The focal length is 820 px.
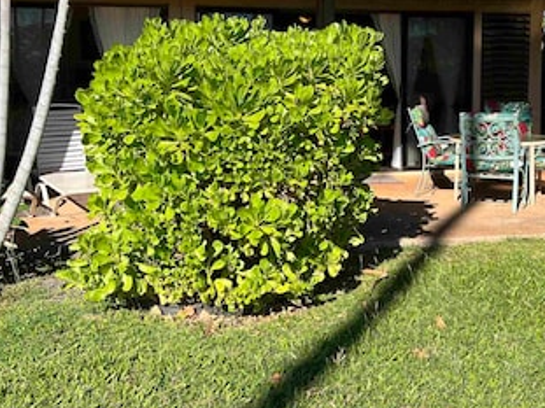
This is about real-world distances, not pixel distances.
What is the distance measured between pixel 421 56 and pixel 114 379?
7.38 m

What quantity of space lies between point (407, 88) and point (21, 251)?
5.69m

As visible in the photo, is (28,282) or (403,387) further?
(28,282)

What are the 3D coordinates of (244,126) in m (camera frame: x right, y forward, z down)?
(-0.16, 4.61, -0.43)

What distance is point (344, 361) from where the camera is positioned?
4316 mm

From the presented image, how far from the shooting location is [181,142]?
462cm

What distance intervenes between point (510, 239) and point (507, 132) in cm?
161

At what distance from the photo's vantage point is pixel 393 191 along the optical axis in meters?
9.29

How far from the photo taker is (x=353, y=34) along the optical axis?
535 centimetres

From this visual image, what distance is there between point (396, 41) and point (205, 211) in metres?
6.28

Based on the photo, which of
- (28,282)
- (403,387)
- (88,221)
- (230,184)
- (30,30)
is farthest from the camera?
(30,30)

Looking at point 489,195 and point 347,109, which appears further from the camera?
point 489,195

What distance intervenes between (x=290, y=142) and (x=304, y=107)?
0.22 meters

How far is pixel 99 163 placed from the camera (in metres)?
4.94

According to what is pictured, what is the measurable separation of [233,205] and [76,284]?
42.4 inches

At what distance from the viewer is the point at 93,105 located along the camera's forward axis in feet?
16.1

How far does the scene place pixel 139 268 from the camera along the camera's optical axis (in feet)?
16.0

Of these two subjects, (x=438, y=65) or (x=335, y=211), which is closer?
(x=335, y=211)

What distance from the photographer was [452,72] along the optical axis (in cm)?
1061

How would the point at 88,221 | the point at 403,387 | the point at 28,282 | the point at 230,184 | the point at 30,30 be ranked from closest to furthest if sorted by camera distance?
the point at 403,387 → the point at 230,184 → the point at 28,282 → the point at 88,221 → the point at 30,30

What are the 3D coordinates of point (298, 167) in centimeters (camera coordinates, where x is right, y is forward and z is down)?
(15, 479, -22)

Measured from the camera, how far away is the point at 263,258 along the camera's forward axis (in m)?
4.87

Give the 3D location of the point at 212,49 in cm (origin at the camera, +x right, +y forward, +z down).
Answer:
(-36, 500, -94)
